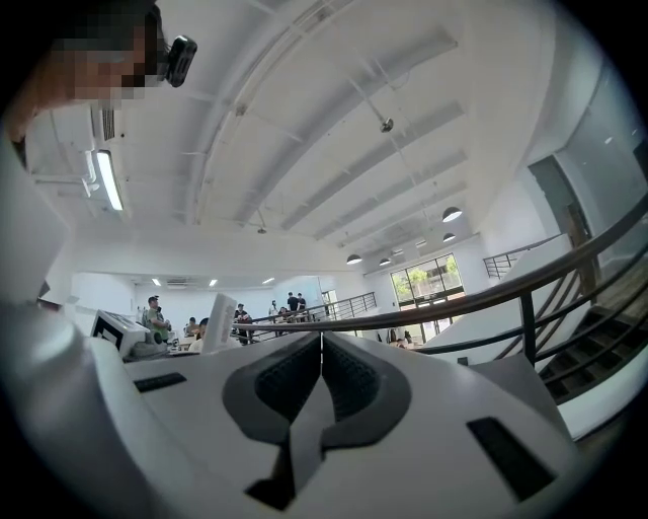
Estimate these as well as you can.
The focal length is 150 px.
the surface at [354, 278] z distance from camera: 7.48 m
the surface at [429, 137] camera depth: 2.55 m
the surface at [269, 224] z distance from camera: 5.30 m
